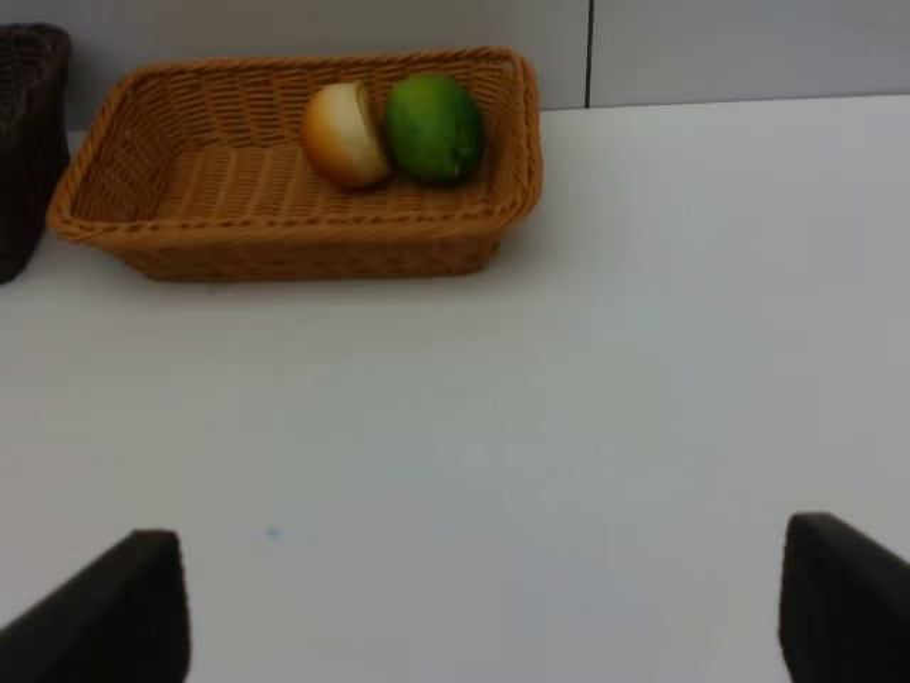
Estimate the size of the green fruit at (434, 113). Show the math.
Physical size ≈ 6.7 cm
Opposite edges: (434, 74), (434, 182)
Size in pixels = 182 - 74 = 108 px
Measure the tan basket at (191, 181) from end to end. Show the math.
Physical size ≈ 27.8 cm
Opposite edges: (61, 179), (541, 159)
Size in pixels = sqrt((541 - 61)^2 + (179 - 159)^2) = 480 px
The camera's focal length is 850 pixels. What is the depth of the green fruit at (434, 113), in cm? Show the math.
Distance = focal length * physical size / size in pixels = 850 * 6.7 / 108 = 52.7 cm
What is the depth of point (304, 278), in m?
0.516
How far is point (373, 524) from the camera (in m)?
0.400
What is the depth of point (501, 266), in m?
0.517
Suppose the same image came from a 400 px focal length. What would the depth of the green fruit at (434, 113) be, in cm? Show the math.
Distance = focal length * physical size / size in pixels = 400 * 6.7 / 108 = 24.8 cm
